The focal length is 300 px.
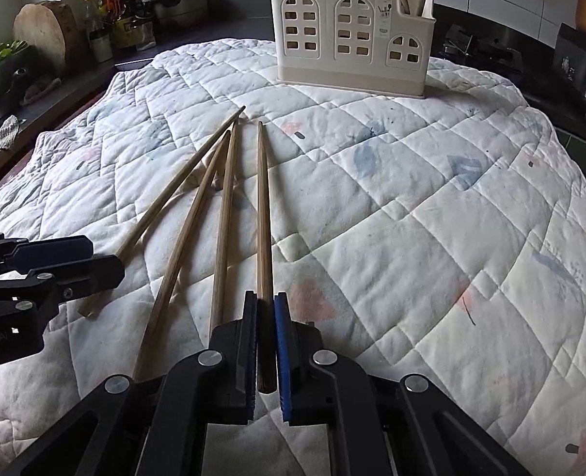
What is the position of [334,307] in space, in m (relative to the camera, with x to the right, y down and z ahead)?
(0.022, 0.036, 0.152)

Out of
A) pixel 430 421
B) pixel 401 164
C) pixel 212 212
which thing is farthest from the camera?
pixel 401 164

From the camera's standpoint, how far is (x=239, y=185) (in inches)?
8.42

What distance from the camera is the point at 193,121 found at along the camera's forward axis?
28.3cm

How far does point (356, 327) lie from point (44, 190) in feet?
1.018

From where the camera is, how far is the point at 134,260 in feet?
0.558

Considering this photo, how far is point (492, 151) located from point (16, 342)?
379mm

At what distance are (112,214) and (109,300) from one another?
0.255ft

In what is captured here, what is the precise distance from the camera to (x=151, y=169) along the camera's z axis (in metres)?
0.230

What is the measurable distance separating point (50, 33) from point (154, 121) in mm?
692

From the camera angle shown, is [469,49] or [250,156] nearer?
[250,156]

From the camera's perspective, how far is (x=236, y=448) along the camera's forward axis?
0.105m

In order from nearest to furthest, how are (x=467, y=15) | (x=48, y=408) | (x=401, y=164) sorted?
(x=48, y=408) → (x=401, y=164) → (x=467, y=15)

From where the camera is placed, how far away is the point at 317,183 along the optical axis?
0.214 meters

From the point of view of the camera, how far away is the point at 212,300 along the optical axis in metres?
0.152

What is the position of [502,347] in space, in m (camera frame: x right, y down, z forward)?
(0.121, 0.063, 0.131)

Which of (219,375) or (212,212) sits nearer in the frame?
(219,375)

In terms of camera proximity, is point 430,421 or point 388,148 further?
point 388,148

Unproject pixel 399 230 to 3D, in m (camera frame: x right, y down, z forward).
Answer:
(0.070, -0.005, 0.186)

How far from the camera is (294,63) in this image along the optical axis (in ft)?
1.064

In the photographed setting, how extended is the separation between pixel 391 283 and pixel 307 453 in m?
0.100

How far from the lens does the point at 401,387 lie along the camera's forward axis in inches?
2.75

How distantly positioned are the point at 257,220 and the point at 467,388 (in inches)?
6.31
